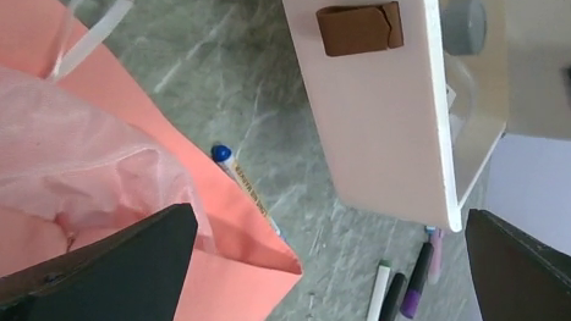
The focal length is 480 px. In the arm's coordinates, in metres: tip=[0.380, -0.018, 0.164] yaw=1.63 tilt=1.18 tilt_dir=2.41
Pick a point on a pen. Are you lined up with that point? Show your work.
Pen: at (235, 172)
Spot straight below the gripper: (86, 172)
Gap right in the picture ≈ 0.105 m
Gap up in the picture ≈ -0.018 m
Picture right, in the arm's axes = (cos(yaw), sin(yaw)) = (cos(1.63), sin(1.63)) = (-0.059, 0.998)
Picture up, in the arm's axes = (-sin(yaw), cos(yaw)) = (-0.998, -0.059)
Move = gap right × picture right + gap up × picture up = 0.105 × (-0.059, 0.998) + (-0.018) × (-0.998, -0.059) = (0.012, 0.106) m
Goal = tip + move = (0.380, -0.018) + (0.012, 0.106) = (0.392, 0.088) m
Length of the move = √(0.012² + 0.106²) = 0.107 m
Lined up (within 0.02 m)? 0.107 ≥ 0.02, so no
